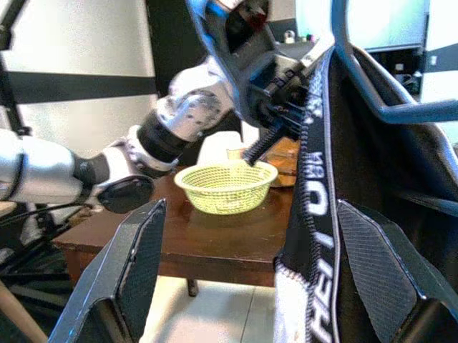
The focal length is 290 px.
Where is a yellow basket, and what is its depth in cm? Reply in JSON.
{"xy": [245, 187], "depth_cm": 77.2}
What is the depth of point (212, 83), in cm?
27.5
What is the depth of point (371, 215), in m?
0.09
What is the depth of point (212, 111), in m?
0.30
